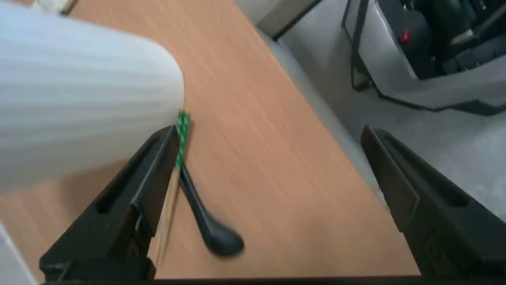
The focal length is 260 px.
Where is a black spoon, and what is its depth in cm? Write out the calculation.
Location: (207, 228)
Edges: (179, 184), (234, 255)
Span in the image = sqrt((234 - 179)**2 + (255 - 184)**2) = 90 px
Physical span ~ 9.4 cm
Depth = focal length * physical span / span in the image = 260 * 9.4 / 90 = 27.2 cm
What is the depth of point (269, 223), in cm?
24.6
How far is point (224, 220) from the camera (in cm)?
26.6
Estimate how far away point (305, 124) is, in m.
0.213
